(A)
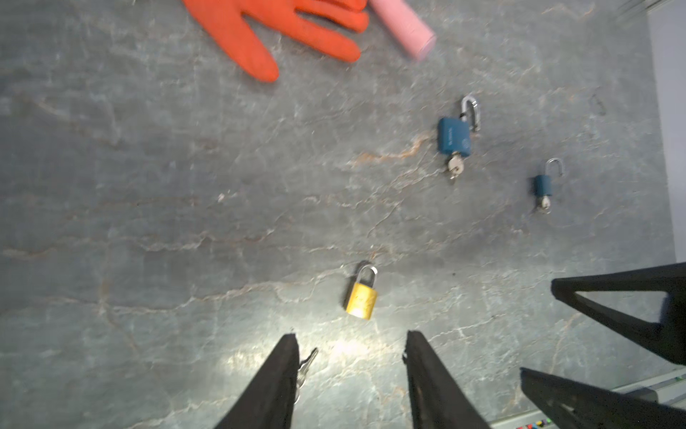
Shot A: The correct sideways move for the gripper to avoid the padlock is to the left.
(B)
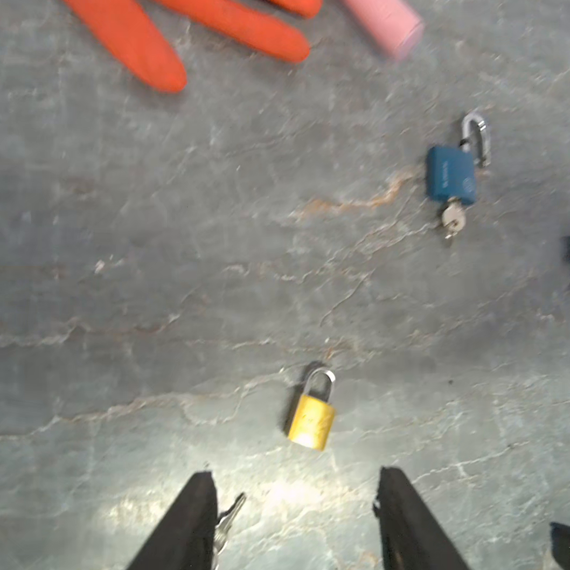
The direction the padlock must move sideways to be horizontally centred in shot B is left.
